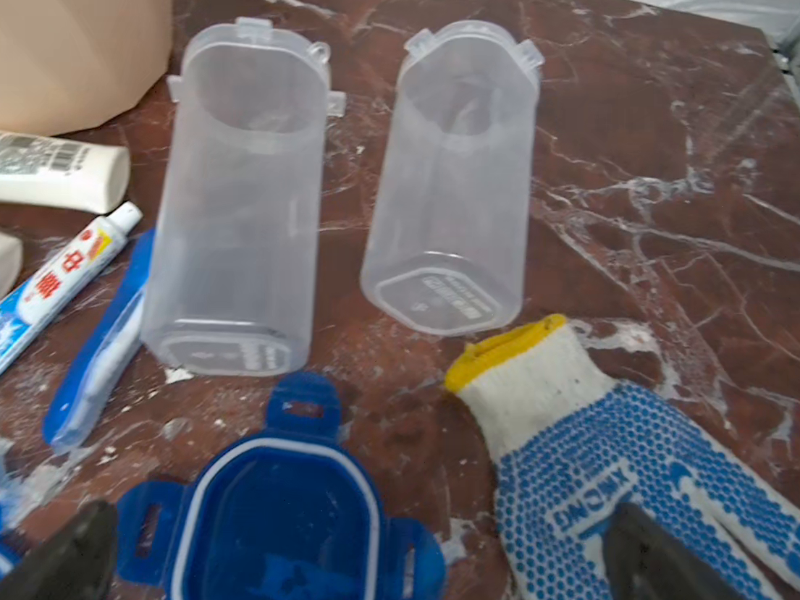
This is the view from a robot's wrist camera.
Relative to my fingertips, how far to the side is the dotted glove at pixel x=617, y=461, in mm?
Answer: The arm's lateral step to align the jaws with the dotted glove at pixel x=617, y=461 is 120 mm right.
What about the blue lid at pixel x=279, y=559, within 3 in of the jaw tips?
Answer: no
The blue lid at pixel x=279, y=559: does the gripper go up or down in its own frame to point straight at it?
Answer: To aim directly at the blue lid at pixel x=279, y=559, the end effector must shift, in its own frame, down.
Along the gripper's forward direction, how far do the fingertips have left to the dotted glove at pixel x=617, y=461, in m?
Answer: The approach-axis offset between the TCP and the dotted glove at pixel x=617, y=461 is 0.099 m.
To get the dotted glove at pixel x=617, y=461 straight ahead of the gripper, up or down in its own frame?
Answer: To aim directly at the dotted glove at pixel x=617, y=461, the end effector must shift, in its own frame, down.
